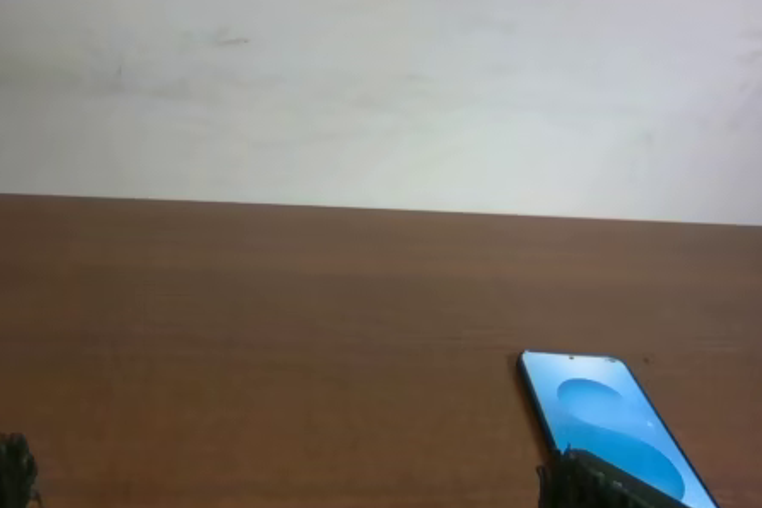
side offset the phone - right by 7.4 inches
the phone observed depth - 14.0 inches
